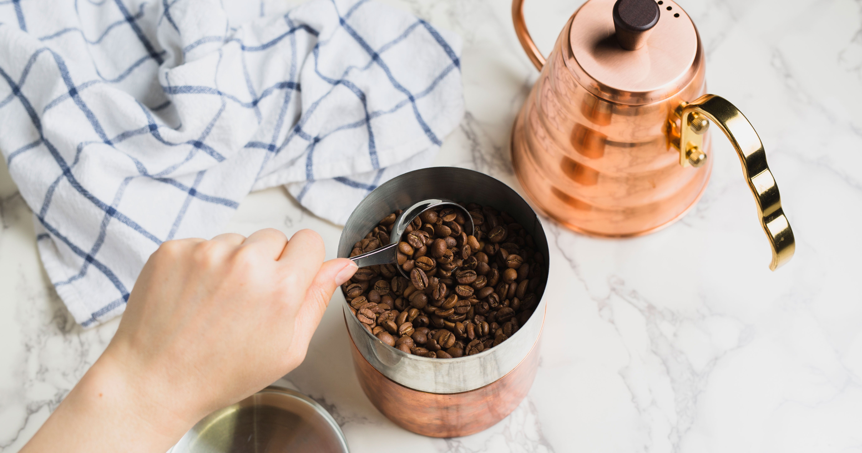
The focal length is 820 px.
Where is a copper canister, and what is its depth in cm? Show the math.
Pixel: (444, 379)
Edge pixels: (439, 166), (449, 436)
Apparent span = √((449 − 439)² + (436 − 166)²) = 270 px
True span ≈ 14.5 cm
Distance = focal length × true span ÷ apparent span = 820 × 14.5 ÷ 270 = 44.0 cm
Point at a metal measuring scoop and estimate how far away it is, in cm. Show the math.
Pixel: (399, 230)
Edge pixels: (357, 265), (456, 203)
Apparent span = √((456 − 357)² + (265 − 203)²) = 117 px
True span ≈ 6.3 cm
Distance = focal length × true span ÷ apparent span = 820 × 6.3 ÷ 117 = 44.2 cm
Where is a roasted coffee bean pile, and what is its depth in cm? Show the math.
Pixel: (448, 282)
Edge pixels: (350, 303), (543, 263)
Apparent span = √((543 − 350)² + (303 − 263)²) = 197 px
True span ≈ 10.8 cm
Distance = focal length × true span ÷ apparent span = 820 × 10.8 ÷ 197 = 45.0 cm
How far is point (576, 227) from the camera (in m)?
0.522
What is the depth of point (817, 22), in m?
0.573
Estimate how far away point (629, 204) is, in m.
0.498
